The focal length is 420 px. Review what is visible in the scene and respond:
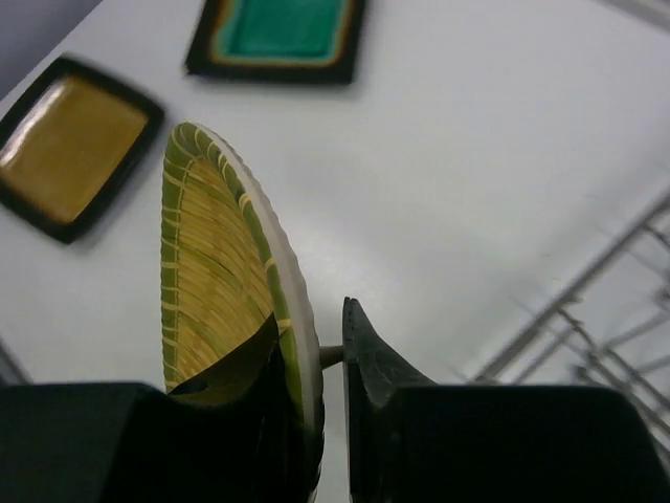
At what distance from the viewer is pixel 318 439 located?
0.094m

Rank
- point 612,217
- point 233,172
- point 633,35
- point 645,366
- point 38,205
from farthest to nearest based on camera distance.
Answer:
point 38,205
point 633,35
point 612,217
point 645,366
point 233,172

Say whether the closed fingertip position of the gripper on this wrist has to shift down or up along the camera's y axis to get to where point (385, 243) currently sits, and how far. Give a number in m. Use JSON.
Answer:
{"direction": "up", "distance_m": 0.030}

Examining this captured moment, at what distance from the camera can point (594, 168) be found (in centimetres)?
38.2

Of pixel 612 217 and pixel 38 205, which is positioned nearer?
pixel 612 217

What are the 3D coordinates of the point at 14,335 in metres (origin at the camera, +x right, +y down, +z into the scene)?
(-0.346, 0.087, 0.438)

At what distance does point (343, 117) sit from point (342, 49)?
74mm

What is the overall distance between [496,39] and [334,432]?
0.424 meters

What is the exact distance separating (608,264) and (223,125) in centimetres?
40.8

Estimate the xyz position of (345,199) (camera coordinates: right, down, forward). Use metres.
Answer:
(0.009, -0.055, 0.414)

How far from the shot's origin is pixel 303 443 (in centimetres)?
9.2

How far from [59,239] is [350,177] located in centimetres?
31.6

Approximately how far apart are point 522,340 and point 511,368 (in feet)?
0.087

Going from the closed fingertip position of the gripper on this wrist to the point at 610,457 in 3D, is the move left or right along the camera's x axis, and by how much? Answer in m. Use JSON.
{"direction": "right", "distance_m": 0.026}

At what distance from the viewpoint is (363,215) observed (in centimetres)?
40.7

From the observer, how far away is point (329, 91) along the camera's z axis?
1.470 ft

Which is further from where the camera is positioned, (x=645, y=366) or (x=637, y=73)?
(x=637, y=73)

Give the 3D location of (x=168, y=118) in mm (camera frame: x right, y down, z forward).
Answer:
(-195, -156, 474)

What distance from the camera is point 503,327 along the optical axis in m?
0.361

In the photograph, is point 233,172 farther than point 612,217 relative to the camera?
No

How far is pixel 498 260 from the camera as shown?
1.233 feet

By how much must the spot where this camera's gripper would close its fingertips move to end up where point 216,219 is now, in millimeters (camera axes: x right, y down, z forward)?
(-52, -36, 48)

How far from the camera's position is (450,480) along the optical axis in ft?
0.098

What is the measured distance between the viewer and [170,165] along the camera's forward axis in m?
0.187

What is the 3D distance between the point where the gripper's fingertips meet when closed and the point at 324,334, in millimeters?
242

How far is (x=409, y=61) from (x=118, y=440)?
1.558 ft

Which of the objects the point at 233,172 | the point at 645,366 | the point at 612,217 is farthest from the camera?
the point at 612,217
